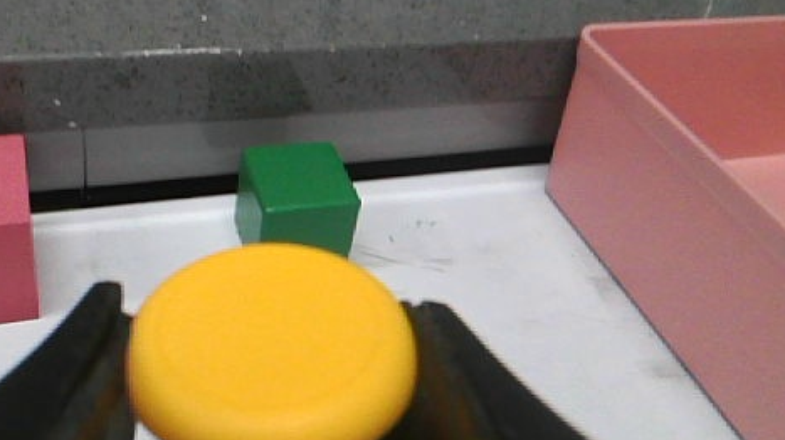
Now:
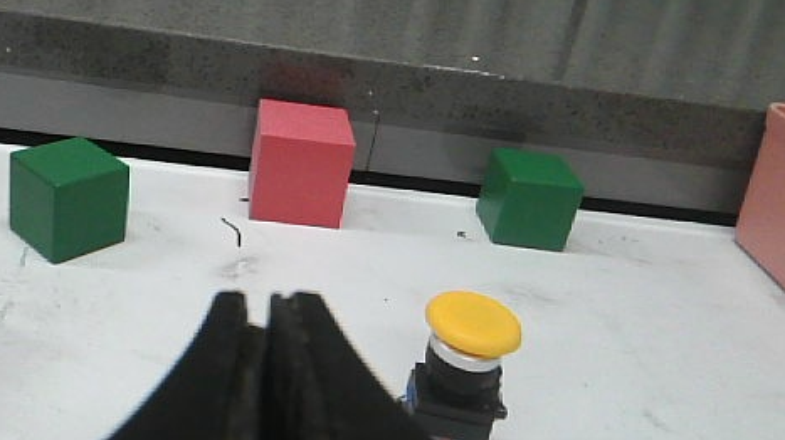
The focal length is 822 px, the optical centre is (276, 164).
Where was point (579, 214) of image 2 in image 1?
[367, 195]
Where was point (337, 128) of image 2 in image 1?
[1, 187]
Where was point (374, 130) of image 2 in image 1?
[81, 138]
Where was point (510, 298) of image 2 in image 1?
hidden
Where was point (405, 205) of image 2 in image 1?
[139, 237]
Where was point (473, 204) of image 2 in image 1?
[231, 208]
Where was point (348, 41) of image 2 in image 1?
[13, 20]
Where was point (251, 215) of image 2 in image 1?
out of view
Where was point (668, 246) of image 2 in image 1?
[471, 221]
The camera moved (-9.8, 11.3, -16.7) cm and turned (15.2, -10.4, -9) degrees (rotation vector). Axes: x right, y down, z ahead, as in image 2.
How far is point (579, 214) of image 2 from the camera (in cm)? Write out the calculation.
In image 1: (367, 195)
Lens distortion: small
Corrected for the turn = (367, 195) rotated by (-15.2, 10.4, 9) degrees = (507, 454)
Parallax in y = 454 - 214 = 240 px
Pixels from centre = 454 - 164 = 290 px
Depth = (focal length * move down - pixels from centre * move ahead) / parallax = (822 * 11.3 - 290 * (-16.7)) / 240 = (9288.6 - (-4843)) / 240 = 14131.6 / 240 = 58.9 cm
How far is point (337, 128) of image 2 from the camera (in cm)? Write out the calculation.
In image 1: (1, 187)
Lens distortion: small
Corrected for the turn = (1, 187) rotated by (-15.2, 10.4, 9) degrees = (135, 373)
Parallax in y = 373 - 128 = 245 px
Pixels from centre = 373 - 164 = 209 px
Depth = (focal length * move down - pixels from centre * move ahead) / parallax = (822 * 11.3 - 209 * (-16.7)) / 245 = (9288.6 - (-3490.3)) / 245 = 12778.9 / 245 = 52.2 cm
